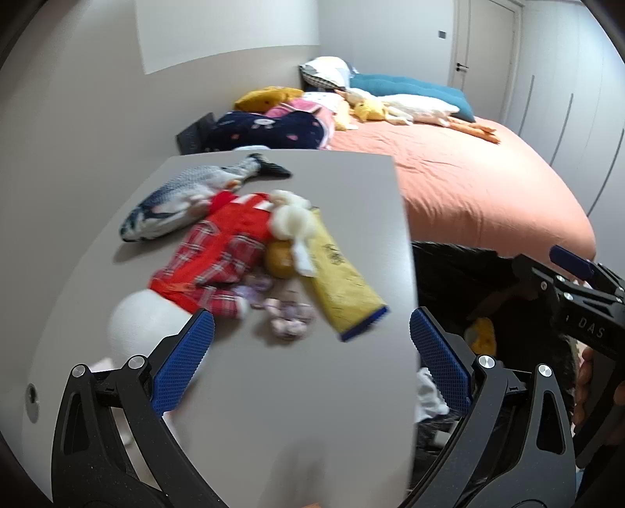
distance camera to the small purple flower-shaped toy at pixel (287,319) (millimeters) = 196
the plush fish at pixel (188,195) camera range (millimeters) = 272
depth at the grey desk at pixel (293,391) (millimeters) = 164
camera depth of the yellow pouch at pixel (344,274) (millimeters) = 220
camera depth of the spot at (317,449) (millimeters) = 131
measured depth of the spot at (208,244) (millimeters) = 218
estimated depth of the spot at (491,117) (millimeters) = 2168
the spot at (206,362) depth (from camera) (millimeters) = 179
